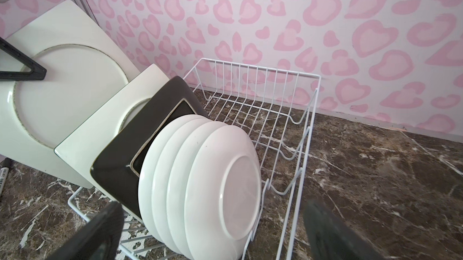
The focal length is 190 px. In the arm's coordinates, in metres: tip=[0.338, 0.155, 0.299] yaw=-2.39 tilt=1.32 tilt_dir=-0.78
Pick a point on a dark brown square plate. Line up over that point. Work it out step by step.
Dark brown square plate: pixel (127, 157)
Spot straight below the gripper: below the picture
Offset right in the picture ≈ -0.129 m
Offset up in the picture ≈ 0.108 m
Picture right, in the arm's axes = (cos(yaw), sin(yaw)) = (cos(-2.39), sin(-2.39)) = (-0.731, -0.683)
Picture up, in the arm's axes = (-sin(yaw), cos(yaw)) = (0.683, -0.731)
Move = offset right × picture right + offset up × picture up = -0.129 × (-0.731, -0.683) + 0.108 × (0.683, -0.731) = (0.168, 0.009) m
Target = tip + move = (0.338, 0.155) + (0.168, 0.009) = (0.506, 0.164) m
Distance to move = √(0.168² + 0.009²) = 0.168 m
Already lined up (within 0.02 m)? 0.168 ≥ 0.02, so no
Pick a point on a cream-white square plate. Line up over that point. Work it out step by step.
Cream-white square plate: pixel (35, 99)
Spot straight below the gripper: below the picture
Offset right in the picture ≈ -0.242 m
Offset up in the picture ≈ 0.157 m
Picture right, in the arm's axes = (cos(yaw), sin(yaw)) = (cos(-2.39), sin(-2.39)) = (-0.731, -0.683)
Picture up, in the arm's axes = (-sin(yaw), cos(yaw)) = (0.683, -0.731)
Move = offset right × picture right + offset up × picture up = -0.242 × (-0.731, -0.683) + 0.157 × (0.683, -0.731) = (0.284, 0.051) m
Target = tip + move = (0.338, 0.155) + (0.284, 0.051) = (0.622, 0.206) m
Distance to move = √(0.284² + 0.051²) = 0.289 m
Already lined up (within 0.02 m)? 0.289 ≥ 0.02, so no
